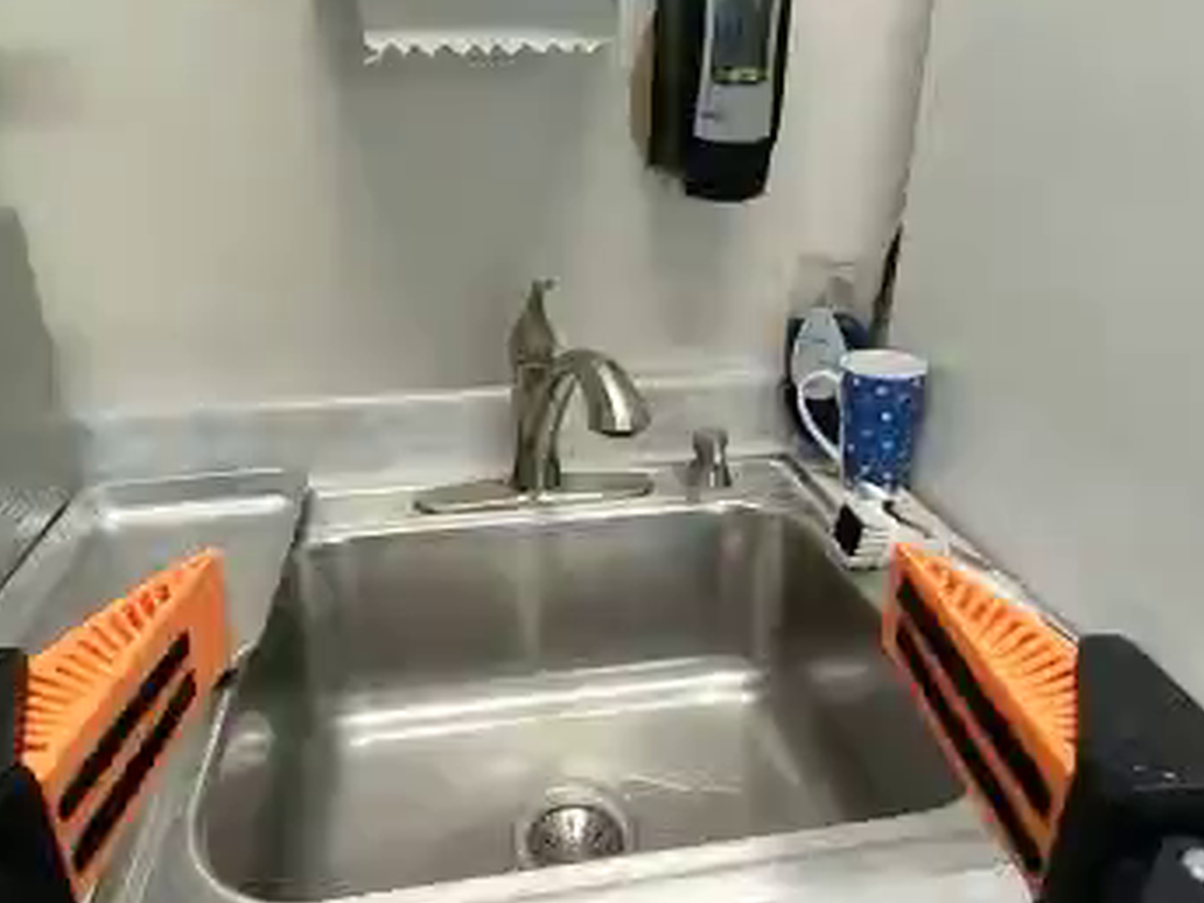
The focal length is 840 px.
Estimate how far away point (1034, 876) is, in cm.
12.5
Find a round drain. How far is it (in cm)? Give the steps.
Location: (575, 827)
Opposite edges: (520, 832), (624, 819)
Span in the image = √((624 − 520)² + (832 − 819)²) = 105 px
Actual span ≈ 9.7 cm
Depth = focal length × actual span ÷ span in the image = 840 × 9.7 ÷ 105 = 77.6 cm
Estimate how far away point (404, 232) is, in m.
0.90
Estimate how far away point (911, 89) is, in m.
0.92
